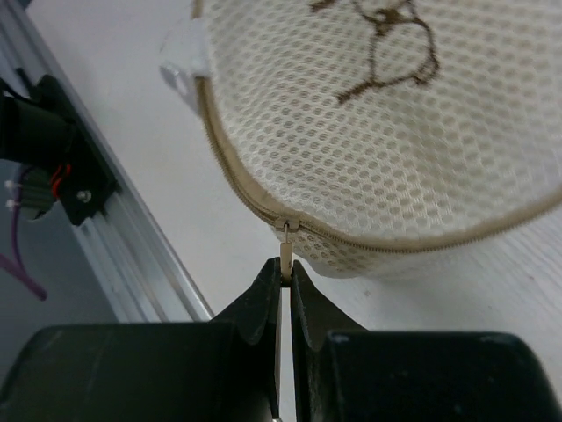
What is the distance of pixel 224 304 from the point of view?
29.3 cm

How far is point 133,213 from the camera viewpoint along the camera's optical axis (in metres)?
0.35

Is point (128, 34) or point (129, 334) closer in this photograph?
point (129, 334)

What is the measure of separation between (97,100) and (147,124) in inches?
3.54

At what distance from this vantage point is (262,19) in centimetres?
13.2

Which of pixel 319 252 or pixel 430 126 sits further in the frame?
pixel 319 252

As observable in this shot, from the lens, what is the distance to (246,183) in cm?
13.0

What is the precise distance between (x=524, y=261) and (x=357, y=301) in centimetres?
10.8

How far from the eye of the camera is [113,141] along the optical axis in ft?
1.23

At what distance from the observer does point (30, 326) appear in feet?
1.28

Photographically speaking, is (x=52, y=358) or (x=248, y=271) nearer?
(x=52, y=358)

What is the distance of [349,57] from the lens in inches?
4.87

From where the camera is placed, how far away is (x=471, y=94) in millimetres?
105

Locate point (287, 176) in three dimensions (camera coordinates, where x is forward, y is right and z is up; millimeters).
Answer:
(127, 0, 15)

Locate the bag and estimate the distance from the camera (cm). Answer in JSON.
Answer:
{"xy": [386, 132], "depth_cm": 11.7}

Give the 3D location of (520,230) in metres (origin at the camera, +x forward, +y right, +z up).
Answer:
(0.213, 0.145, -0.009)

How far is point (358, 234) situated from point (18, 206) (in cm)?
46.1

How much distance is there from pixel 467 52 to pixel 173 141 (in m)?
0.29
